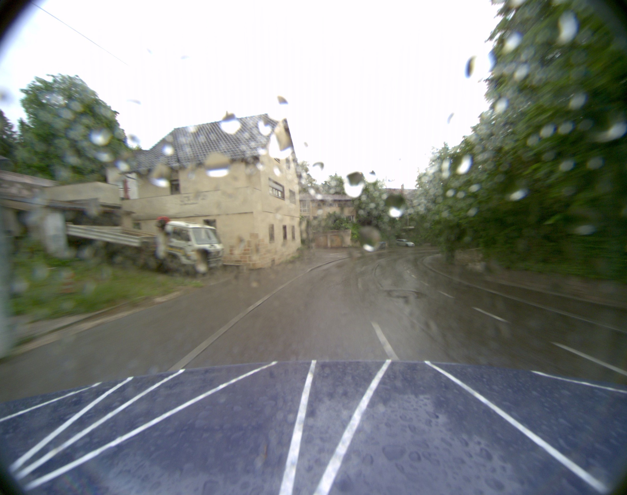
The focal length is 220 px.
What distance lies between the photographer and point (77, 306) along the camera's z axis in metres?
4.84

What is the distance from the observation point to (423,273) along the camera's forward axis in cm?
1216

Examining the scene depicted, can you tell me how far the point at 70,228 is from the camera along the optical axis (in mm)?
9693

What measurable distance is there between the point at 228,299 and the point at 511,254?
10017 mm

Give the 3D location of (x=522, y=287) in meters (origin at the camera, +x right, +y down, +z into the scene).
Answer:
(7.25, 1.33, 7.69)

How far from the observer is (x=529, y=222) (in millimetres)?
7202

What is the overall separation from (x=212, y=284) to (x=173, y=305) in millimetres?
2723

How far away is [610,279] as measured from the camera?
5115mm

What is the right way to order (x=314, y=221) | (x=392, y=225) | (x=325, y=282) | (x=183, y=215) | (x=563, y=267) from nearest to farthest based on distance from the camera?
(x=563, y=267), (x=325, y=282), (x=183, y=215), (x=314, y=221), (x=392, y=225)

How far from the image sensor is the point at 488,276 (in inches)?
391

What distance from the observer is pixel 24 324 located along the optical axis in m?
4.29

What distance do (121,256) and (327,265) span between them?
12.0 m

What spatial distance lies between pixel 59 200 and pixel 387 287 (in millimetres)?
19900

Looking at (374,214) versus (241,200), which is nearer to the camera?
(241,200)

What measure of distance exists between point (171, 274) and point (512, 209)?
12.4m

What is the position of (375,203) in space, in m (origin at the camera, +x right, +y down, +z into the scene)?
(12.35, -9.54, 44.94)

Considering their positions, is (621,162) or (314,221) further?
(314,221)

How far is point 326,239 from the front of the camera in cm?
3965

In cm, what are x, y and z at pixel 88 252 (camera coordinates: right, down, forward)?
(-1021, 10, 994)

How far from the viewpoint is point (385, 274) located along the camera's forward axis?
1180cm

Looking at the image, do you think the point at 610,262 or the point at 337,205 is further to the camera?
the point at 337,205

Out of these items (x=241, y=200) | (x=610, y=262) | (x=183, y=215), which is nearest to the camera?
(x=610, y=262)

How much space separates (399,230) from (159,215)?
1547 inches
